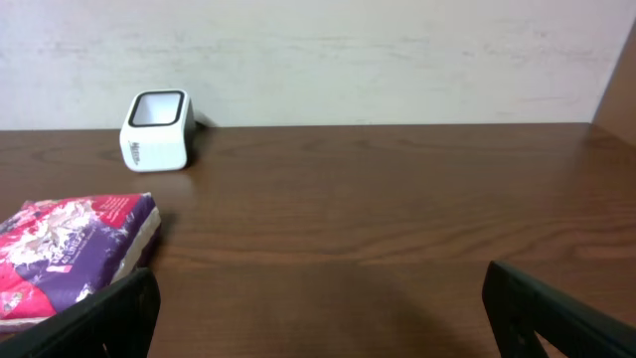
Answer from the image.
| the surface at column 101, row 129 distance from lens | 23.9 in |
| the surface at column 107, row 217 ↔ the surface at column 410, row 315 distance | 11.0 in |
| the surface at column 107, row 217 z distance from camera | 11.4 in |
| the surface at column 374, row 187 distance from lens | 17.0 in |
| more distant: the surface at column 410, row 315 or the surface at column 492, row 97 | The surface at column 492, row 97 |
